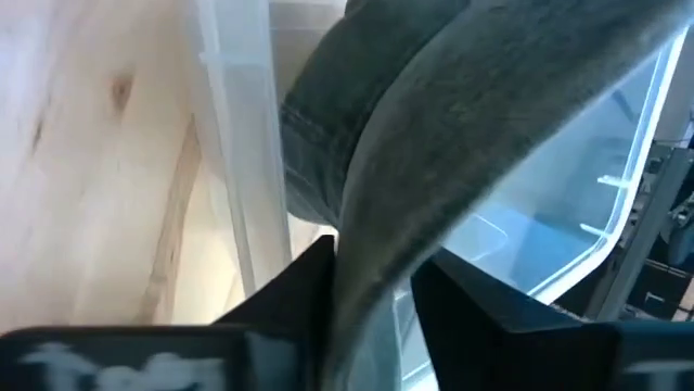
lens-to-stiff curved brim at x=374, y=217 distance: 0.086 metres
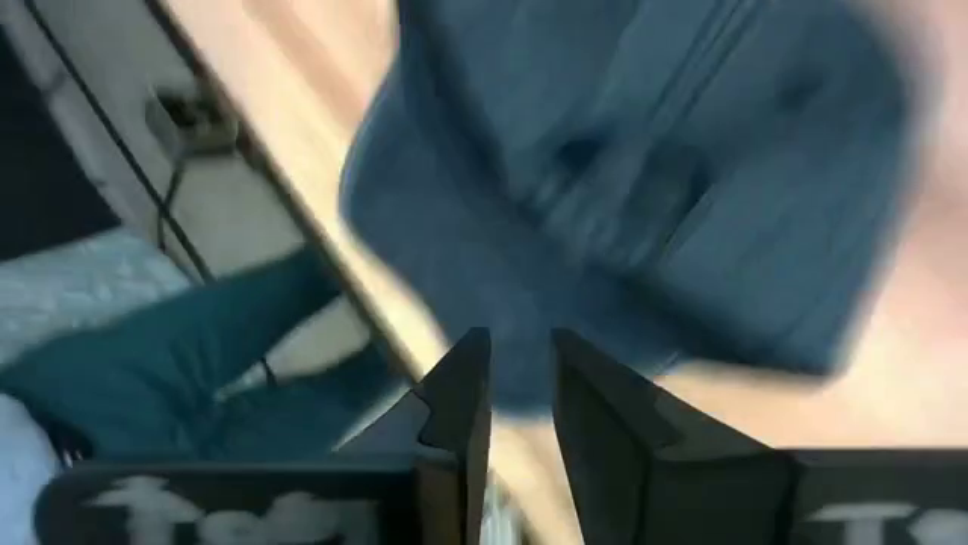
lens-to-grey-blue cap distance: 0.211 metres
